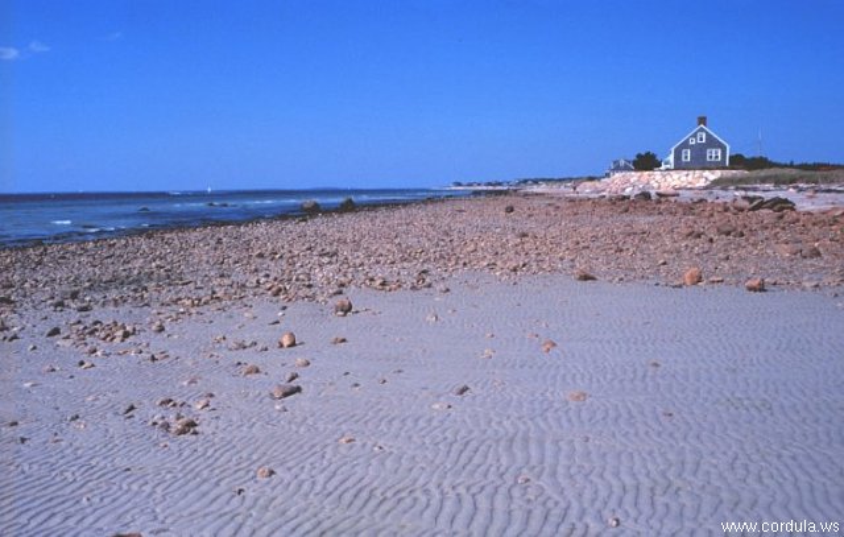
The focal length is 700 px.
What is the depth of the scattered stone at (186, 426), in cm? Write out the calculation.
Endpoints: (171, 426), (197, 426)
Physical size ≈ 21.4 cm
Size in the image = 197 − 171 = 26 px
Distance = focal length × physical size ÷ size in the image = 700 × 21.4 ÷ 26 = 576.2 cm
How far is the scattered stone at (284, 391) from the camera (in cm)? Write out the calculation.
Endpoints: (270, 393), (302, 388)
Physical size ≈ 29.9 cm
Size in the image = √((302 − 270)² + (393 − 388)²) = 32 px
Distance = focal length × physical size ÷ size in the image = 700 × 29.9 ÷ 32 = 654.1 cm
